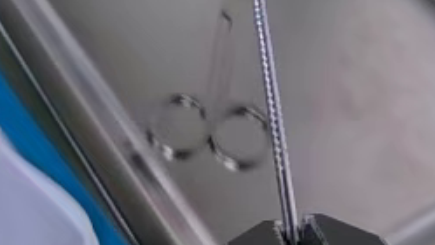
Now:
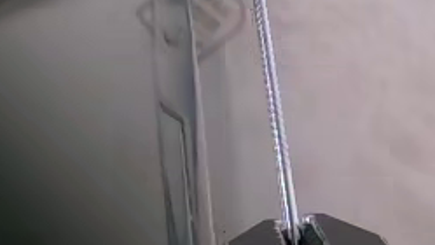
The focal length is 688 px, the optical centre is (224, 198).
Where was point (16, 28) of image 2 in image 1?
out of view
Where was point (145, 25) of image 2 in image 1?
out of view
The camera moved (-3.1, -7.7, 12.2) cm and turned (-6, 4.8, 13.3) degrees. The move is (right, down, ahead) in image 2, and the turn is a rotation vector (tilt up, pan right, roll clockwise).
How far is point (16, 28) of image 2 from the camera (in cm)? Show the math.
In image 1: out of view, so can't triangulate
Depth by eye ≈ 14.7 cm
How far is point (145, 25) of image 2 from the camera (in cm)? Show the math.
In image 1: out of view, so can't triangulate
Depth by eye ≈ 15.3 cm
